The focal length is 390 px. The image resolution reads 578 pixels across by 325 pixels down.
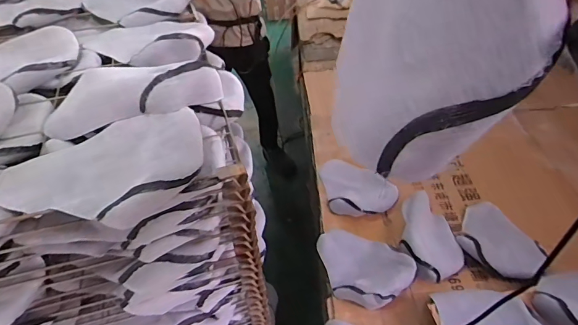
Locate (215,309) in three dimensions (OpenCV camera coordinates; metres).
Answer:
(-0.142, 0.286, 0.760)

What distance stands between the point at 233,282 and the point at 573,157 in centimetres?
114.5

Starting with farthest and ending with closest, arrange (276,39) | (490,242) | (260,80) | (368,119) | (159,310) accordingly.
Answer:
(276,39) → (260,80) → (490,242) → (159,310) → (368,119)

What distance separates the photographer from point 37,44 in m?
0.827

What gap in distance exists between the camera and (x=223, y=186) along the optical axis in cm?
57.9

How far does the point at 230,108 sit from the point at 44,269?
1.297ft

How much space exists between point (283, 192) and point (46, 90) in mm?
1562

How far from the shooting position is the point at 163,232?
55.7 cm

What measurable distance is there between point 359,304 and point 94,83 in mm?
746

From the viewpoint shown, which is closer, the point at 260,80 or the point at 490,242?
the point at 490,242

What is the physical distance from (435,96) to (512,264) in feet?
2.912

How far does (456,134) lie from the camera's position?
0.826 feet

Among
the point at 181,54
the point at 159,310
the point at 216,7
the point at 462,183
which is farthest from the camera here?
the point at 216,7

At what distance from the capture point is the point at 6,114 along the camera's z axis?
0.644 meters

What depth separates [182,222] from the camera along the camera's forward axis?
56.7 cm

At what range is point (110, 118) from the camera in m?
0.619

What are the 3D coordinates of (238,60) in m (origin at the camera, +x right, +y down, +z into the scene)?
(-0.228, -0.462, 1.773)

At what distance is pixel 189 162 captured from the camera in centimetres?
53.5

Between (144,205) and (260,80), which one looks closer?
(144,205)

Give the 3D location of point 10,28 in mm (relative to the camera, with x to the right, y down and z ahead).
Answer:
(-715, -344, 1005)

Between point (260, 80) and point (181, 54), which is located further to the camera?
point (260, 80)

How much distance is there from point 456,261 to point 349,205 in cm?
32.6

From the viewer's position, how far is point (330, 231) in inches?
44.62
